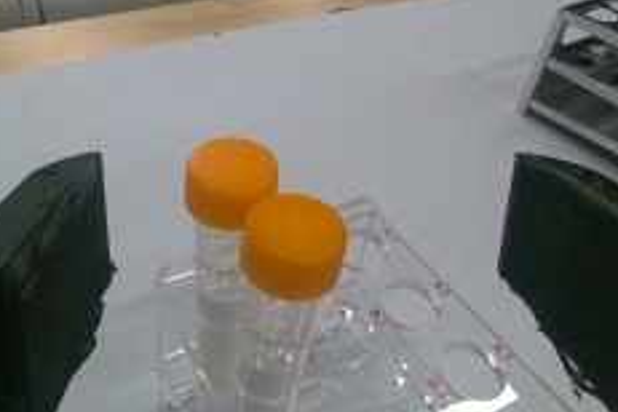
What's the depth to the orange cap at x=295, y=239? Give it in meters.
0.113
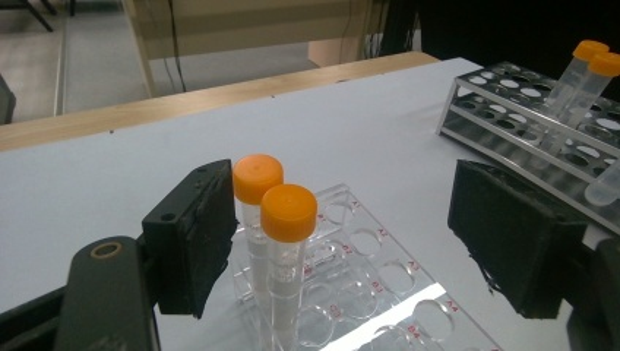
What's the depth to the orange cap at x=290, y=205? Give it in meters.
0.115
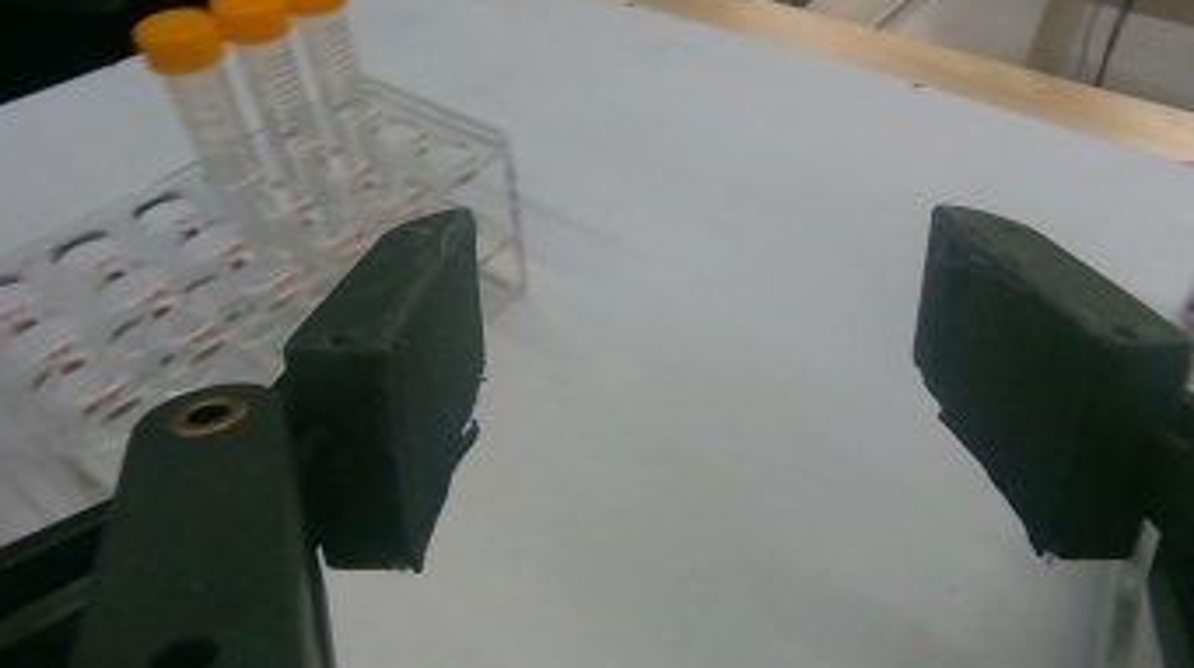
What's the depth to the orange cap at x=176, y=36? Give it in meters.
0.210
